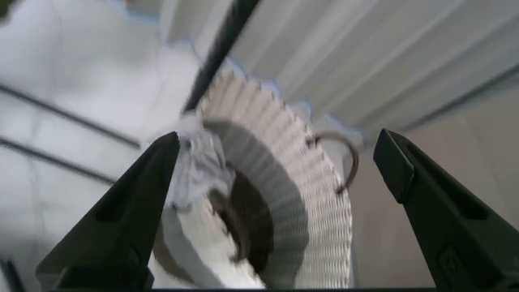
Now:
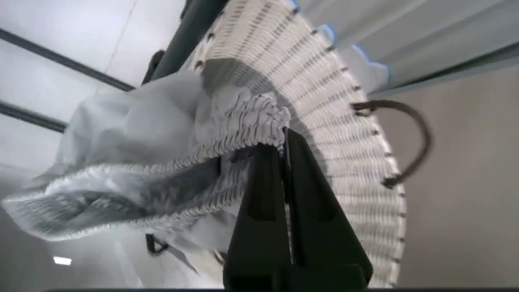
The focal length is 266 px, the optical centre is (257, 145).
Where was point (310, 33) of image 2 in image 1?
[271, 98]
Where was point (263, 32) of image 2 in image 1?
[242, 102]
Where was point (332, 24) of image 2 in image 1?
[307, 101]
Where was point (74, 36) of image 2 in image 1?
[117, 118]
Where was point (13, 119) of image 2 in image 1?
[72, 173]
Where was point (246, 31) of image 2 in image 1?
[232, 101]
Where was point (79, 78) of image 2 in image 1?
[119, 145]
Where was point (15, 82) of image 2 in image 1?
[77, 148]
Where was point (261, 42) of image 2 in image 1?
[242, 108]
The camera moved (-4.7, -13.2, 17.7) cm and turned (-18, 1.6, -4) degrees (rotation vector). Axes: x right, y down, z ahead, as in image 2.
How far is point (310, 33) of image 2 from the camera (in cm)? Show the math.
In image 1: (271, 98)
Lens distortion: small
With the camera's turn undone = (271, 98) rotated by (18, -1.6, 4) degrees = (271, 5)
Disparity in x = 271 - 310 = -39 px
Pixels from centre = 271 - 257 = 14 px
Depth = (focal length * move right - pixels from centre * move ahead) / disparity = (266 * (-4.7) - 14 * 17.7) / (-39) = (-1250.2 - 247.8) / (-39) = -1498 / (-39) = 38.4 cm
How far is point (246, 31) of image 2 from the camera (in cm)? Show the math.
In image 1: (232, 101)
Lens distortion: small
With the camera's turn undone = (232, 101) rotated by (18, -1.6, 4) degrees = (228, 5)
Disparity in y = 5 - 31 = -26 px
Pixels from centre = 5 - 145 = -140 px
Depth = (focal length * move down - pixels from centre * move ahead) / disparity = (266 * (-13.2) - (-140) * 17.7) / (-26) = (-3511.2 - (-2478)) / (-26) = -1033.2 / (-26) = 39.7 cm
